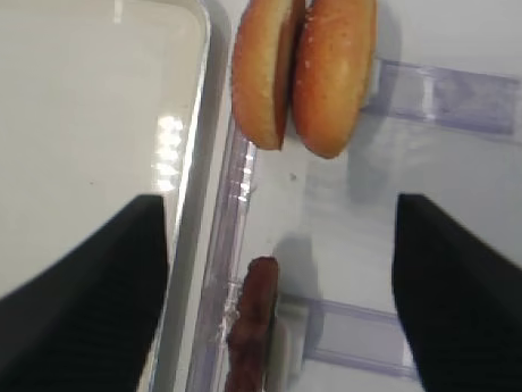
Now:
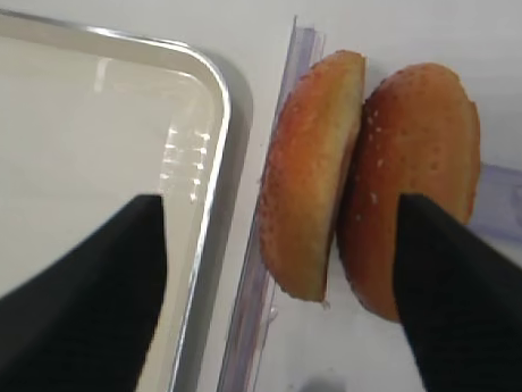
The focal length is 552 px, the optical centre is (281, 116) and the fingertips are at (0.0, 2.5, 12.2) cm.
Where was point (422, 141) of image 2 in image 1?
[337, 20]
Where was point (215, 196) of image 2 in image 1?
[202, 97]
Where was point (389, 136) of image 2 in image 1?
[317, 21]
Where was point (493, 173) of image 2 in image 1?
[416, 71]
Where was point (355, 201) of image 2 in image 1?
[297, 71]
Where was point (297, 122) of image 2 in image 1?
[252, 12]
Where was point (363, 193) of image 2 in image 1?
[301, 64]
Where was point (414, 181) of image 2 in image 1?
[331, 46]
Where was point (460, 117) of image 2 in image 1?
[364, 2]
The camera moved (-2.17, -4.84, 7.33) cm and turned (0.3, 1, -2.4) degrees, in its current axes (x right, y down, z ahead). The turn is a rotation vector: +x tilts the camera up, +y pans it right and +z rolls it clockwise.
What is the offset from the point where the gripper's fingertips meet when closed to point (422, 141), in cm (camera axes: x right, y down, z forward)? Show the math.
Match in image 1: (337, 20)
Lens distortion: small
With the camera's turn undone = (337, 20) rotated by (-0.3, -1, 2.4) degrees = (331, 25)
Disparity in y = 25 - 141 = -116 px
Pixels from centre = 25 - 116 = -91 px
Depth = (focal length × move down - pixels from centre × move ahead) / disparity = (552 × (-4.84) - (-91) × 7.33) / (-116) = (-2671.68 - (-667.03)) / (-116) = -2004.65 / (-116) = 17.3 cm
Right of the camera = (x - centre x) × depth / focal length = (422 - 281) × 17.3 / 552 = 4.4 cm
Down from the camera = (y - centre y) × depth / focal length = (141 - 116) × 17.3 / 552 = 0.8 cm
Offset = (right, down, depth) - fingertips = (4.4, 0.8, 17.3) - (0.0, 2.5, 12.2) = (4.4, -1.7, 5.1) cm
Between the fingers? no
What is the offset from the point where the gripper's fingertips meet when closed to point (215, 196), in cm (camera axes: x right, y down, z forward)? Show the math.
Match in image 1: (202, 97)
Lens distortion: small
With the camera's turn undone = (202, 97) rotated by (-0.3, -1, 2.4) degrees = (193, 96)
Disparity in y = 96 - 196 = -100 px
Pixels from centre = 96 - 116 = -20 px
Depth = (focal length × move down - pixels from centre × move ahead) / disparity = (552 × (-4.84) - (-20) × 7.33) / (-100) = (-2671.68 - (-146.6)) / (-100) = -2525.08 / (-100) = 25.3 cm
Right of the camera = (x - centre x) × depth / focal length = (215 - 281) × 25.3 / 552 = -3.0 cm
Down from the camera = (y - centre y) × depth / focal length = (196 - 116) × 25.3 / 552 = 3.7 cm
Offset = (right, down, depth) - fingertips = (-3.0, 3.7, 25.3) - (0.0, 2.5, 12.2) = (-3.0, 1.2, 13.1) cm
Between the fingers? no
